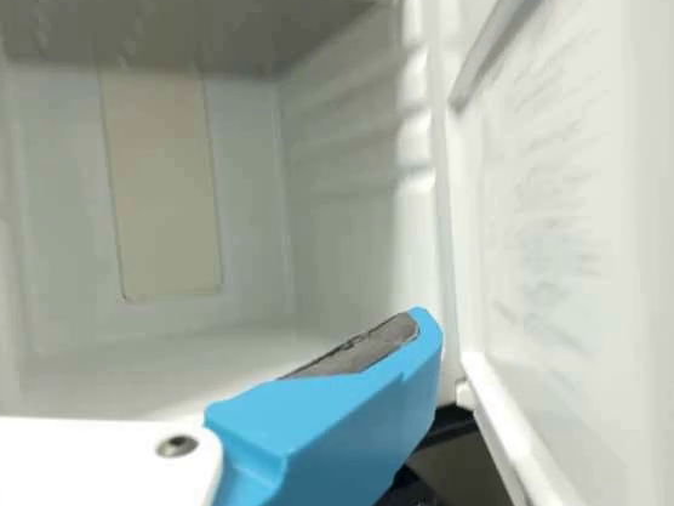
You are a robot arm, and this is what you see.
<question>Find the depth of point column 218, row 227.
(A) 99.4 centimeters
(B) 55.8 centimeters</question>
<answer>B</answer>
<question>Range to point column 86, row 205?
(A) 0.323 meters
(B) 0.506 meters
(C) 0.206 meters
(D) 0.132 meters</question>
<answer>B</answer>
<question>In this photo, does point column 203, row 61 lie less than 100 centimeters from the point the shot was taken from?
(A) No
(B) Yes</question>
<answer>B</answer>
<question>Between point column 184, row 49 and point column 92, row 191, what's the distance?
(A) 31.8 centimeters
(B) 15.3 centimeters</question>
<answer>B</answer>
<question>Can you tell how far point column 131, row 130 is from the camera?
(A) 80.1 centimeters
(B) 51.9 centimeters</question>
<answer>B</answer>
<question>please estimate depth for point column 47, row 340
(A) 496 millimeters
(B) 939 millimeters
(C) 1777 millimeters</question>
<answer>A</answer>
